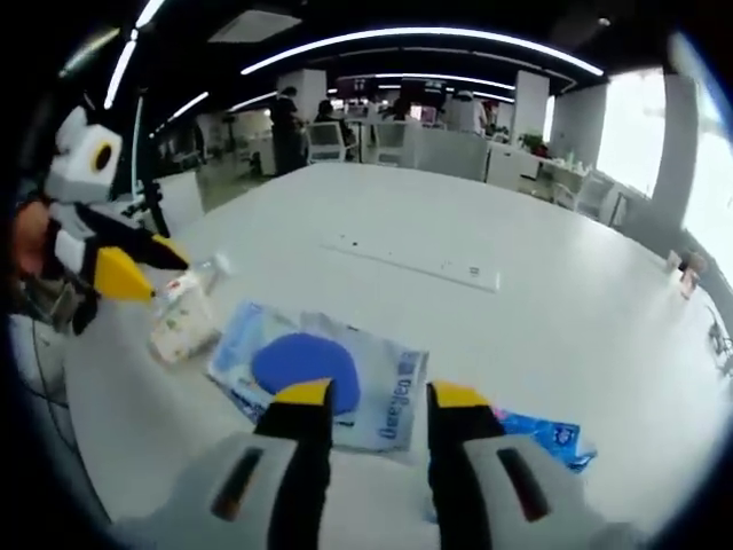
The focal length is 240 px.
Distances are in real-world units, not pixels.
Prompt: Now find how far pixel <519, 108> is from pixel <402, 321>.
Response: Roughly 18.2 feet in a straight line.

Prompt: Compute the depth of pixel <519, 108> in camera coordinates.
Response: Somewhere near 11.0 feet.

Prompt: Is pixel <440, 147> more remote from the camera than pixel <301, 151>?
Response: No.

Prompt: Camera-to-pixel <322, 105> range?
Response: Roughly 6.8 feet.

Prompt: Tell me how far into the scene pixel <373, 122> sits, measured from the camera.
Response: It's roughly 9.6 feet from the lens.

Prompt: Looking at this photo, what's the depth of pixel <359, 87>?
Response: Somewhere near 8.5 feet.

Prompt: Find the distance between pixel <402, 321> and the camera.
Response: Close to 0.9 feet.

